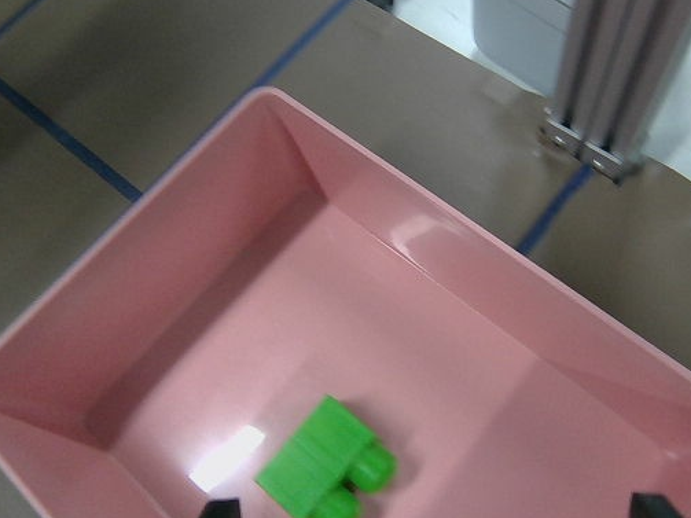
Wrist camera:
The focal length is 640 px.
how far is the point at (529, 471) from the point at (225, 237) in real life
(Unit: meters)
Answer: Approx. 0.242 meters
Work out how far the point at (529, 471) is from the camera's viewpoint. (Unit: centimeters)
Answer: Approx. 36.4 centimeters
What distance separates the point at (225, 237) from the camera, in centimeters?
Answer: Approx. 43.0 centimeters
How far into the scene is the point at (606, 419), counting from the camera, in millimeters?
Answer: Approx. 364 millimeters
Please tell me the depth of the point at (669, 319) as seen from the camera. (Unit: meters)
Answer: Approx. 0.383 meters
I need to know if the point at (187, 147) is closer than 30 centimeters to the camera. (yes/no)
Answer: No
